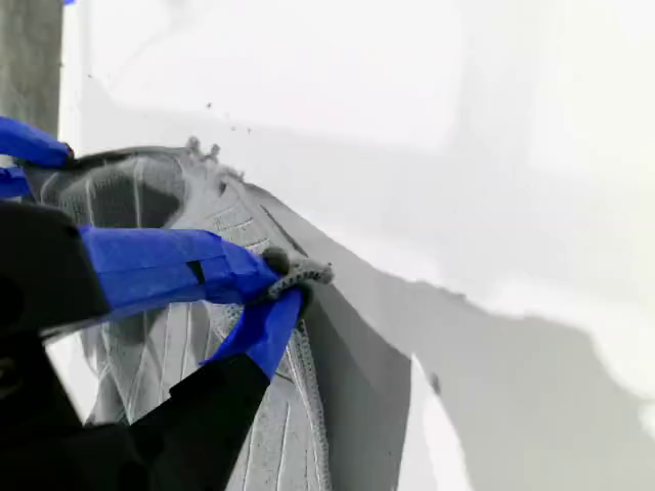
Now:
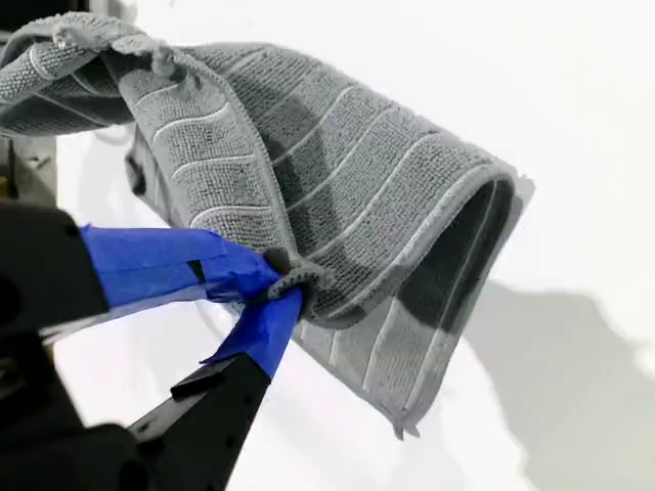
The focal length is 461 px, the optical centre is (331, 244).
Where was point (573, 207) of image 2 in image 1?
out of view
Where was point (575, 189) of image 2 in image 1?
out of view
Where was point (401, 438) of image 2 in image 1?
out of view
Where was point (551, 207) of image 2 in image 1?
out of view
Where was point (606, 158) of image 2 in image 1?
out of view
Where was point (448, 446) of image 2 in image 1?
out of view
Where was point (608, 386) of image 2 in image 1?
out of view
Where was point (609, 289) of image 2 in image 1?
out of view
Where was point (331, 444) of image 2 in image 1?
out of view
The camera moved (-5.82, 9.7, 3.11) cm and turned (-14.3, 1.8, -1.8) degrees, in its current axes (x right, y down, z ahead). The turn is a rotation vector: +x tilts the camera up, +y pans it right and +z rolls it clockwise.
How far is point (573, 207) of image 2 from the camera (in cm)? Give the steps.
Match in image 1: out of view, so can't triangulate
Depth by eye ~ 16.8 cm
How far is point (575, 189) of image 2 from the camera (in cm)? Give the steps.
Match in image 1: out of view, so can't triangulate
Depth by eye ~ 16.7 cm
